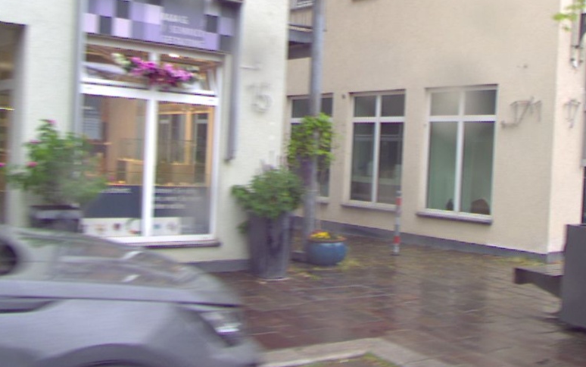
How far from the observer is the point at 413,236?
1259cm

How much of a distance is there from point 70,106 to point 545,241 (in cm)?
697

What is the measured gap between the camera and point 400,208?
42.1 ft

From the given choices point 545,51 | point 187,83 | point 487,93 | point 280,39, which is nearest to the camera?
point 187,83

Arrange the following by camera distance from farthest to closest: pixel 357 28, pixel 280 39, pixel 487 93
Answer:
pixel 357 28
pixel 487 93
pixel 280 39

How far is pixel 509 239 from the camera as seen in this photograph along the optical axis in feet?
36.6

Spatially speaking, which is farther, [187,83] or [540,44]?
[540,44]

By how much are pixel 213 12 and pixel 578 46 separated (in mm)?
5794

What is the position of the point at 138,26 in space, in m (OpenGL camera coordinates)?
(-1.58, 1.55, -7.60)

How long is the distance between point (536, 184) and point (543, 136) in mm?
679

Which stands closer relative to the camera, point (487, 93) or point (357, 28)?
point (487, 93)

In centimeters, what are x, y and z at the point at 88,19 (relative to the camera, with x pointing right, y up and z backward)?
(-202, 155, -727)

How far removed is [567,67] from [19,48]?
7.66 m

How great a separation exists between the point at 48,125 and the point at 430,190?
24.6 ft

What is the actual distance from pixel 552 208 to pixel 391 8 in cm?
444

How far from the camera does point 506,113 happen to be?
11.2 m

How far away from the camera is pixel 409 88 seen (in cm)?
1267

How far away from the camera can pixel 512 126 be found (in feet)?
36.5

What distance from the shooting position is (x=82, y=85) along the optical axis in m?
7.39

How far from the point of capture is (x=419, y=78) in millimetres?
12520

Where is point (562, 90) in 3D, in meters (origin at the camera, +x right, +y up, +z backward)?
(3.86, 1.29, -10.78)

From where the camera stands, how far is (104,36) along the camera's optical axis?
750 centimetres

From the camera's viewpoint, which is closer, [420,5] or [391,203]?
[391,203]
